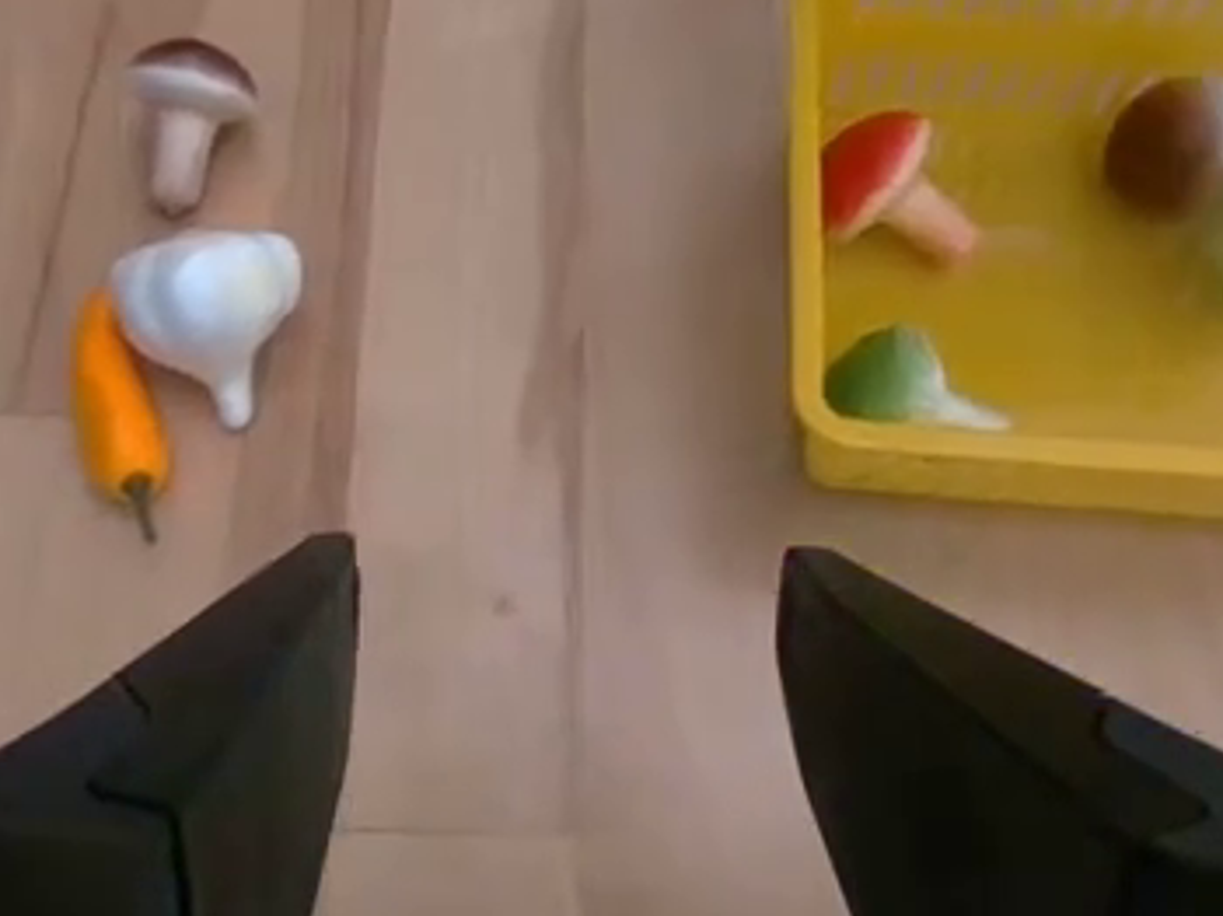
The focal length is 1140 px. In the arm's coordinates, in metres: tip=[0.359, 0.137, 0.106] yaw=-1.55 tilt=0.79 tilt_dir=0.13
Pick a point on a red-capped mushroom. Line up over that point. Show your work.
Red-capped mushroom: at (882, 173)
Where the gripper would land: (595, 744)
Offset right in the image ≈ 0.061 m
Offset up in the image ≈ 0.105 m
Image right, in the arm's axes = (cos(yaw), sin(yaw)) = (cos(-1.55), sin(-1.55)) = (0.021, -1.000)
Image up, in the arm's axes = (-sin(yaw), cos(yaw)) = (1.000, 0.021)
Move = offset right × image right + offset up × image up = 0.061 × (0.021, -1.000) + 0.105 × (1.000, 0.021) = (0.106, -0.059) m
New position = tip + move = (0.359, 0.137) + (0.106, -0.059) = (0.465, 0.078) m
Distance to move = √(0.106² + (-0.059)²) = 0.121 m
Already lined up (within 0.02 m)? 0.121 ≥ 0.02, so no
